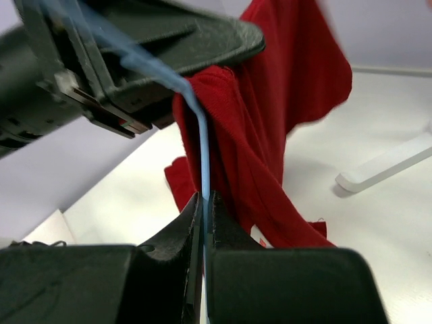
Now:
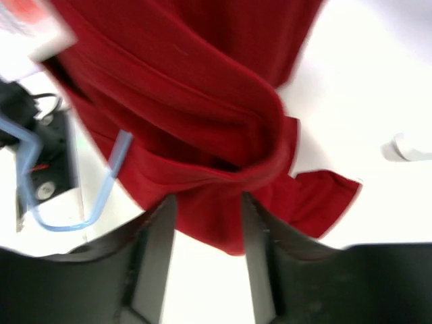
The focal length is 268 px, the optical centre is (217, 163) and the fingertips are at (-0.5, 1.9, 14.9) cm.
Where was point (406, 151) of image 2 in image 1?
[348, 187]
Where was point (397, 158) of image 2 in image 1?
[346, 194]
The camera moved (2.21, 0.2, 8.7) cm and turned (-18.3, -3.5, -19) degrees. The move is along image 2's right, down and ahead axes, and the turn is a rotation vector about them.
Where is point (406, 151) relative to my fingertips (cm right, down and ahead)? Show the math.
Same point in image 1: (348, 187)
Lens distortion: too large to triangulate
Depth ≈ 29.1 cm
Right of the camera ≈ 20.9 cm
Down from the camera ≈ -1.4 cm
From the fingertips = (right, down, depth) - fingertips = (20.9, -1.4, 29.1) - (-0.5, 1.9, 14.9) = (21.4, -3.3, 14.2) cm
Between the fingers? no
